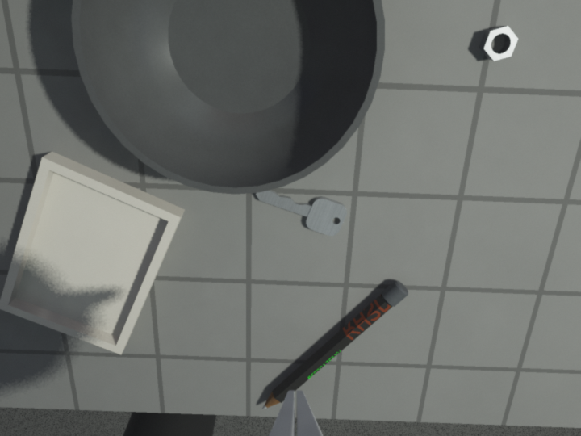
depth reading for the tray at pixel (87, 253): 26.0 cm
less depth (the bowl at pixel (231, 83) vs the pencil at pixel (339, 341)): the bowl
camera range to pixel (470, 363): 29.0 cm
